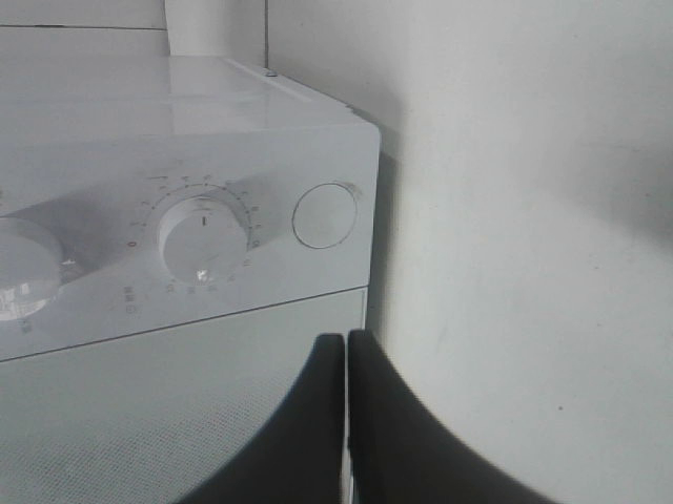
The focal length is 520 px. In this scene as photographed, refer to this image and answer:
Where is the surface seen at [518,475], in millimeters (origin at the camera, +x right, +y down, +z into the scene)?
(73, 97, 213)

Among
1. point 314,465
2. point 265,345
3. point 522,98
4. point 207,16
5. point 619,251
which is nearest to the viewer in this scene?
point 314,465

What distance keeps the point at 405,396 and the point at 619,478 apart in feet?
0.406

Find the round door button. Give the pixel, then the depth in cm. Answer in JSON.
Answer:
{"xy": [324, 215], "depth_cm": 26.4}

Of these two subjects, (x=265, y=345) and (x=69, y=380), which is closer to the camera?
(x=69, y=380)

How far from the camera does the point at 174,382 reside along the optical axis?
0.269 metres

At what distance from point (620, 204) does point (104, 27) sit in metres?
0.917

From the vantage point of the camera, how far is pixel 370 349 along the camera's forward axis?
108 mm

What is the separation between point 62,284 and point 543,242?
7.70 inches

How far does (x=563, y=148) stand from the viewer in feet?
0.601

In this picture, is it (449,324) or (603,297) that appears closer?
(603,297)

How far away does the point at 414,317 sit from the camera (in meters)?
0.279

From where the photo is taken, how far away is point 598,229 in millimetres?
172

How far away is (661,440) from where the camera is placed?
156 millimetres

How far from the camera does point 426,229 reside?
263 mm

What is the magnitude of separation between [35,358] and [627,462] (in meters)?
0.235

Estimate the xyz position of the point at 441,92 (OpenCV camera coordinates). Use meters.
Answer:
(0.049, -0.065, 0.245)

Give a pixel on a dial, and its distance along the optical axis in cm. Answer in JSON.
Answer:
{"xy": [202, 242], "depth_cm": 22.7}

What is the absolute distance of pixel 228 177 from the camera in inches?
9.34
